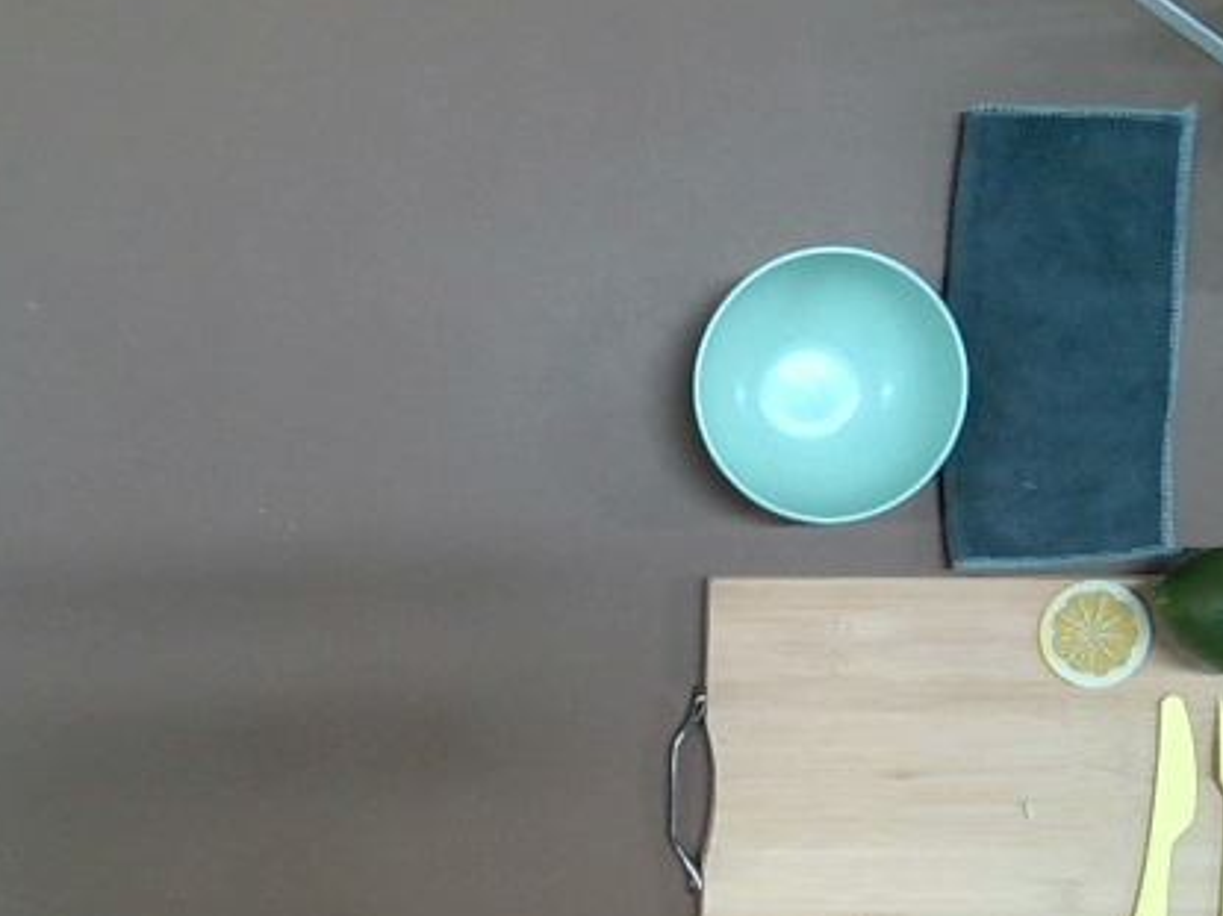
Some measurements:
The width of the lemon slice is 2.2 inches.
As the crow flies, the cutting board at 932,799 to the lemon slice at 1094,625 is 5.0 inches.
